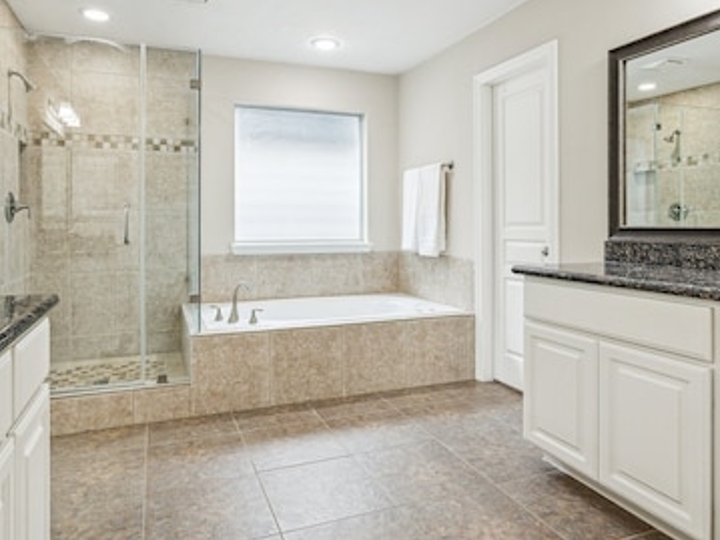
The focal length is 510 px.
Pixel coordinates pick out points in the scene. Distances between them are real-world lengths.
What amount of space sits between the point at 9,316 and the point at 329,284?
3.01 meters

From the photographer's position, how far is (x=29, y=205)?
2.97 m

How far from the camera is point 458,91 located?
353 cm

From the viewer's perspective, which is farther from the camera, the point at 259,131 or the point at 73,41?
the point at 259,131

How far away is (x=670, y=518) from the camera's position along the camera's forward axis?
1.72m

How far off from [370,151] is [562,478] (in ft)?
9.14

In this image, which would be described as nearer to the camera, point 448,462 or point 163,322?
point 448,462

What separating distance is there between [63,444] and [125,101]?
192 centimetres

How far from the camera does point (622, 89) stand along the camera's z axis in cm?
235

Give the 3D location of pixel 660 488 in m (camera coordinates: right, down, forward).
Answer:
(0.95, 0.68, 1.75)

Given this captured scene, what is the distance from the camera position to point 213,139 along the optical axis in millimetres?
3706

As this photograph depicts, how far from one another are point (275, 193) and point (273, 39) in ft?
3.76

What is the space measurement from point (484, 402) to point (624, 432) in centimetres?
129

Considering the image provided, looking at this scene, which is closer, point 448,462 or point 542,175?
point 448,462

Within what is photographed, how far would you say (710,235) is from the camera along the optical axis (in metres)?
2.07

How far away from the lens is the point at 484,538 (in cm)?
182

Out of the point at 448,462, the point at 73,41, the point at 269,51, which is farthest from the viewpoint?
the point at 269,51

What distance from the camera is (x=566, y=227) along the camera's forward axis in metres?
2.71

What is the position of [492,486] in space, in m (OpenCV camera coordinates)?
(0.52, 0.85, 2.16)

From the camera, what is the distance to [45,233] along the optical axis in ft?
9.91

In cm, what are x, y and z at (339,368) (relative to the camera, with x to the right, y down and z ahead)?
(-14, 58, 317)

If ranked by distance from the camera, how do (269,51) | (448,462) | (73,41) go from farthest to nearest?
(269,51)
(73,41)
(448,462)

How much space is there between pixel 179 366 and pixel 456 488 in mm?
1672
